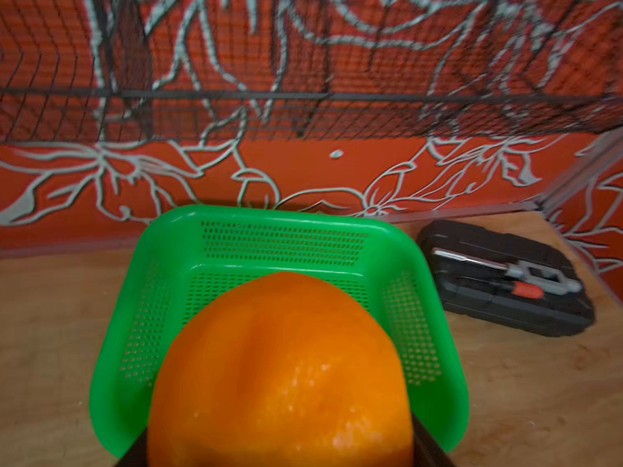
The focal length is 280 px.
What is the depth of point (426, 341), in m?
0.336
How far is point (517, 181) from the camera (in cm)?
59.1
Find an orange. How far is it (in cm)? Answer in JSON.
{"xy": [281, 408], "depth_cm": 5.5}
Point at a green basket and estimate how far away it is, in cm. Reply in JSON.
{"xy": [204, 249], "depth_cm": 41.4}
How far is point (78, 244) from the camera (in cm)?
44.3
